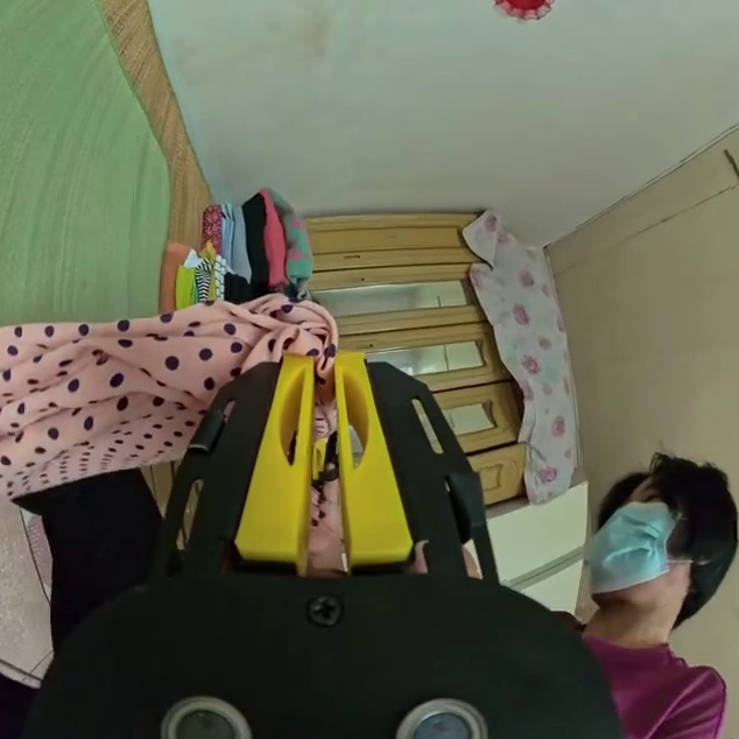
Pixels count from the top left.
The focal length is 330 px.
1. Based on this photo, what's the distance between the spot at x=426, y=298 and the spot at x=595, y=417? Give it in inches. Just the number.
78.6
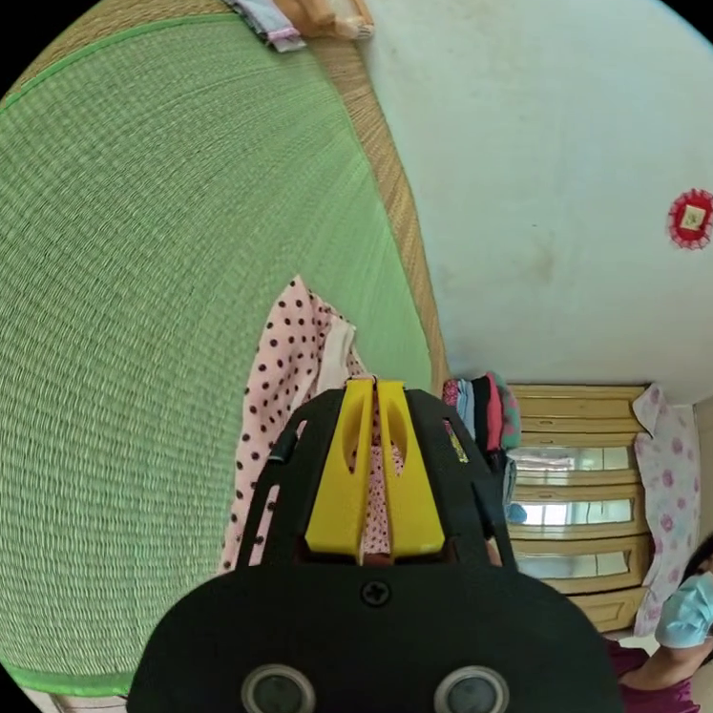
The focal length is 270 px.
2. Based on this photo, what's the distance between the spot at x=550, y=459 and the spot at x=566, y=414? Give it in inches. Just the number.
13.7
